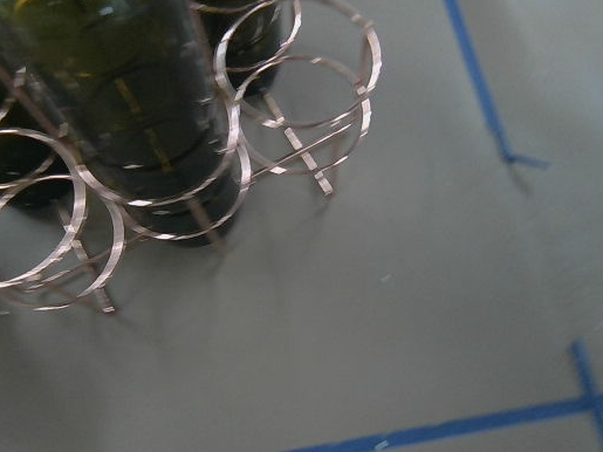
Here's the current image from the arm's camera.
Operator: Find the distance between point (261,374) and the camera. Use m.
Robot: roughly 0.354 metres
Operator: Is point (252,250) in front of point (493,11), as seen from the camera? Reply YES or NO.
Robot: YES
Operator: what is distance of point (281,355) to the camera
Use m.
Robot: roughly 0.358 metres
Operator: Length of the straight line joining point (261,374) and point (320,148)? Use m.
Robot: roughly 0.169 metres
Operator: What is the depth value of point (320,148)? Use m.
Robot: roughly 0.407 metres
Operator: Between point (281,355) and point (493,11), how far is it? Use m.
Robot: roughly 0.317 metres
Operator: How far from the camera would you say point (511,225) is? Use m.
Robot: roughly 0.387 metres
